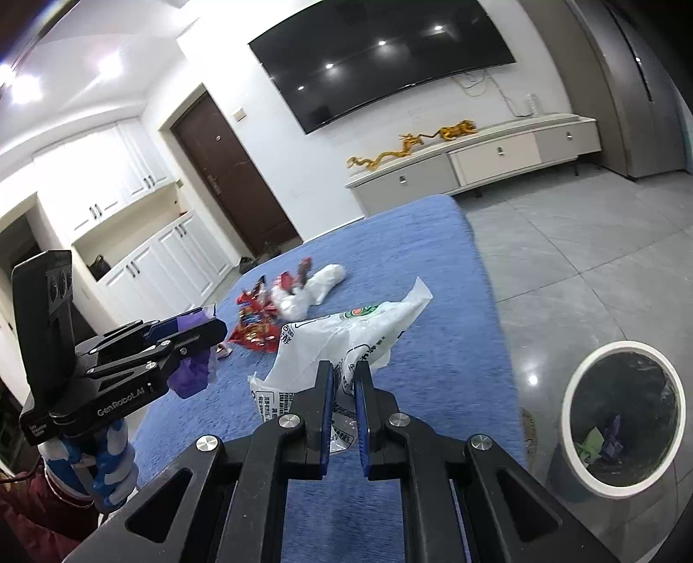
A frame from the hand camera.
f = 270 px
- camera-to-surface at column 554, row 376 distance: 0.51 m
- the surface at column 125, row 302 depth value: 1.60 m
- white bag position in the image: column 347, row 334
